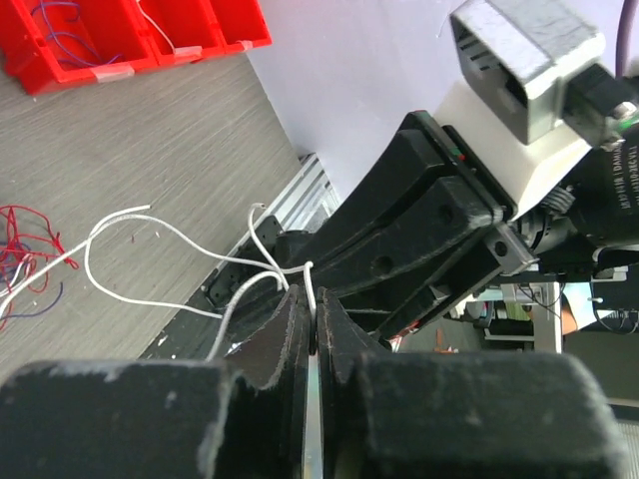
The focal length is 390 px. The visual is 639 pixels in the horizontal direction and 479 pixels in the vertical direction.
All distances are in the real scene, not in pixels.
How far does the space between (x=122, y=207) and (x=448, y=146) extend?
0.432 m

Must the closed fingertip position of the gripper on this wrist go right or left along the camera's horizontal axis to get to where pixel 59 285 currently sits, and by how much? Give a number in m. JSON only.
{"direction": "left", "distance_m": 0.271}

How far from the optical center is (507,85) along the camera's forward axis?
0.393ft

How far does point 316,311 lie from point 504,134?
0.319 feet

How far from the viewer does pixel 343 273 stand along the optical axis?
16.7 centimetres

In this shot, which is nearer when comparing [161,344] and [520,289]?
[161,344]

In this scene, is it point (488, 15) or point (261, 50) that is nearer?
point (488, 15)

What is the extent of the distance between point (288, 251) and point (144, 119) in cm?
25.7

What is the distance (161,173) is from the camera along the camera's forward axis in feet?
1.716

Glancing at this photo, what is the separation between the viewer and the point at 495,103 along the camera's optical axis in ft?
0.453

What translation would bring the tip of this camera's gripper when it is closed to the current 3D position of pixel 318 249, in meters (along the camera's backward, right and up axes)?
(-0.025, 0.002, 0.015)

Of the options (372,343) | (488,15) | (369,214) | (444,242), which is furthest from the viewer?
(369,214)

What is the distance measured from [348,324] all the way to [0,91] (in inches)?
18.13

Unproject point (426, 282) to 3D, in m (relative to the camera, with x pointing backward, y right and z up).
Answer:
(-0.175, 0.047, -0.018)

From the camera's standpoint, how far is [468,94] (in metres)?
0.154

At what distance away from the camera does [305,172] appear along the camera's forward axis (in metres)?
0.801

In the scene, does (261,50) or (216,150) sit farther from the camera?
(261,50)

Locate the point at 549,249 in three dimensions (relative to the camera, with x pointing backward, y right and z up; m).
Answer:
(-0.233, 0.137, -0.005)

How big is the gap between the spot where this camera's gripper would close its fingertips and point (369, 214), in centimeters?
4.2

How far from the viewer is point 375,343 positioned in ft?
0.292

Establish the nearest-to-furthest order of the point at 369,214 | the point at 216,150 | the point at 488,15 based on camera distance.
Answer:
the point at 488,15 → the point at 369,214 → the point at 216,150

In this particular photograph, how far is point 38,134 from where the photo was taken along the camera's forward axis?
0.405 m

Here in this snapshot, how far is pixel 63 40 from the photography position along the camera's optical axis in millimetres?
432

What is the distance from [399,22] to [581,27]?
1.931 ft

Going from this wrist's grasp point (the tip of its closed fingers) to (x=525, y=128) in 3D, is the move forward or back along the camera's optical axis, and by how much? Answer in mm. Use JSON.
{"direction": "back", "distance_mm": 20}

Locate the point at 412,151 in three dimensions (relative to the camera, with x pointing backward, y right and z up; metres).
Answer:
(-0.152, 0.036, 0.035)

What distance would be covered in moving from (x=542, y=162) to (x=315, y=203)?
27.28 inches
